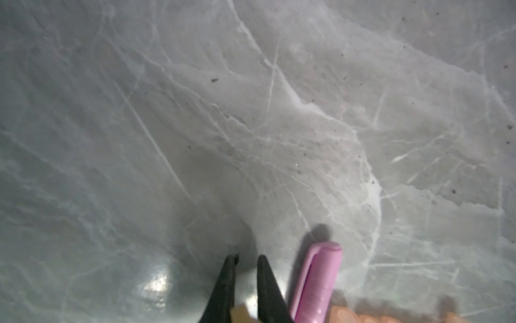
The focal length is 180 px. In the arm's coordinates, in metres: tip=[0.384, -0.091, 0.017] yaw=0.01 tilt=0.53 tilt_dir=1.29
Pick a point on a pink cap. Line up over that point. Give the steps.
Pink cap: pixel (317, 279)
Spot straight below the gripper: (249, 262)
Offset right in the image ≈ 0.035 m
Offset up in the image ≈ -0.006 m
Image right, in the arm's axes = (cos(yaw), sin(yaw)) = (cos(0.01), sin(0.01)) = (1.000, 0.010)
Image up, in the arm's axes = (-sin(yaw), cos(yaw)) = (-0.010, 1.000)
Move = offset right × image right + offset up × image up = 0.035 × (1.000, 0.010) + (-0.006) × (-0.010, 1.000) = (0.035, -0.006) m
New position = tip + move = (0.384, -0.091) + (0.035, -0.006) = (0.419, -0.097) m
Length of the move = √(0.035² + (-0.006)²) = 0.036 m
Already lined up (within 0.02 m)? 0.036 ≥ 0.02, so no
